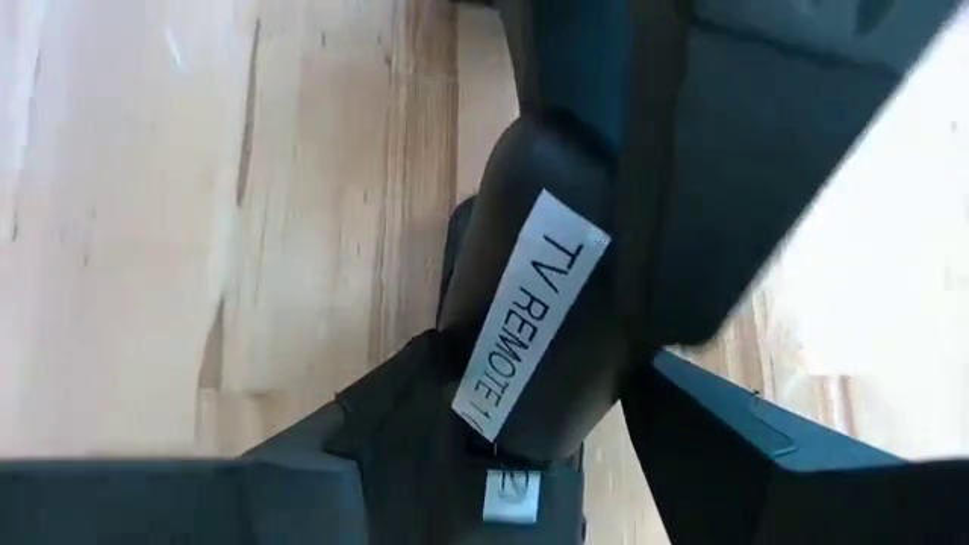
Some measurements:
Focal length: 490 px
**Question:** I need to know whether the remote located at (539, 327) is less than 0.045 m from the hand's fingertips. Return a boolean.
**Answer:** True

